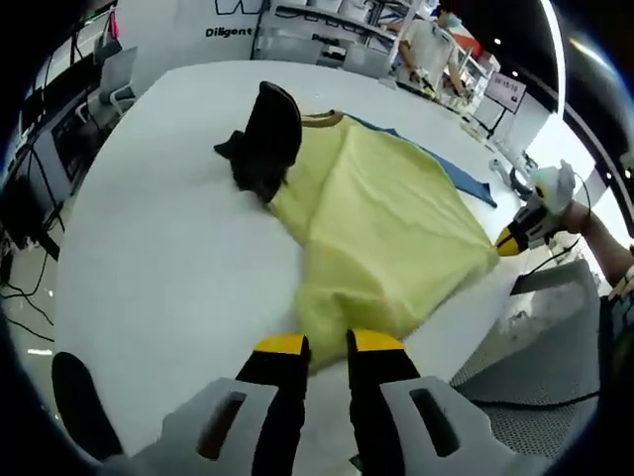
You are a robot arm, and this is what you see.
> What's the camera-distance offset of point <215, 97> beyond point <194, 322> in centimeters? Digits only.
21.4
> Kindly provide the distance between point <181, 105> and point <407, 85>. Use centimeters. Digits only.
145.1
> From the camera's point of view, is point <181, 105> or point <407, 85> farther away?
point <407, 85>
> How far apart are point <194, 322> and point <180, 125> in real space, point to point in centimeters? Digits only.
31.2
